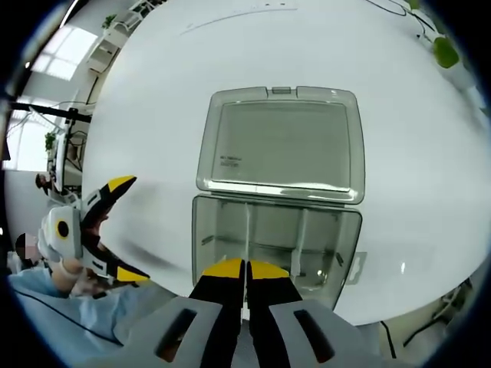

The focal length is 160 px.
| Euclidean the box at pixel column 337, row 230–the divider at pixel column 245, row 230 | 0.109 m |
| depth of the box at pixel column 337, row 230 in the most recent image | 0.158 m |
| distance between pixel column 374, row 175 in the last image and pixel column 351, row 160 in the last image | 0.052 m |
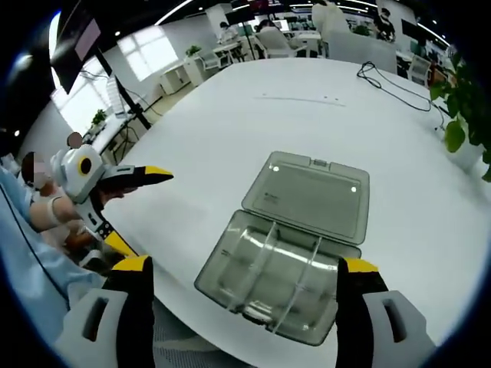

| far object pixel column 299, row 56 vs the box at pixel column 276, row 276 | pixel column 299, row 56 |
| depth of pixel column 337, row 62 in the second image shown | 0.573 m |
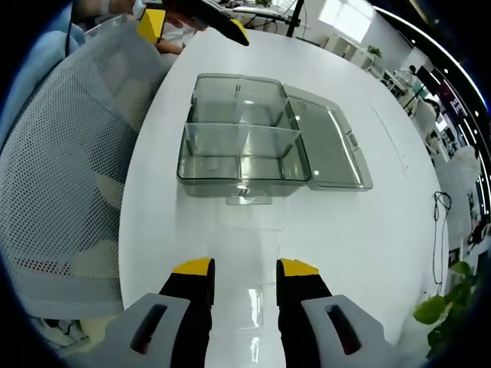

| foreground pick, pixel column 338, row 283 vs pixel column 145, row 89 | pixel column 338, row 283 |
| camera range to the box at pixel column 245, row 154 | 0.190 m |
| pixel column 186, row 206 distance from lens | 0.159 m |
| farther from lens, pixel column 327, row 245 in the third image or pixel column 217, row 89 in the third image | pixel column 217, row 89 in the third image |
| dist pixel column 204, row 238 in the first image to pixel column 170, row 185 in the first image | 0.103 m |
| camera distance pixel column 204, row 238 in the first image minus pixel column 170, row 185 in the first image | -0.048 m |
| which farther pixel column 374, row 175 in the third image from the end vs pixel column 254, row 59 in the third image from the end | pixel column 254, row 59 in the third image from the end |
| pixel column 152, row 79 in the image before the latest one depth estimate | 3.282 m |
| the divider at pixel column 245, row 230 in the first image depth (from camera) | 0.191 m |
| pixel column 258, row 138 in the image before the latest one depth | 0.343 m |
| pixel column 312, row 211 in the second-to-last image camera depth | 0.194 m |
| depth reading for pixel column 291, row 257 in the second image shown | 0.194 m |
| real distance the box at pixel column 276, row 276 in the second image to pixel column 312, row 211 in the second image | 0.096 m |
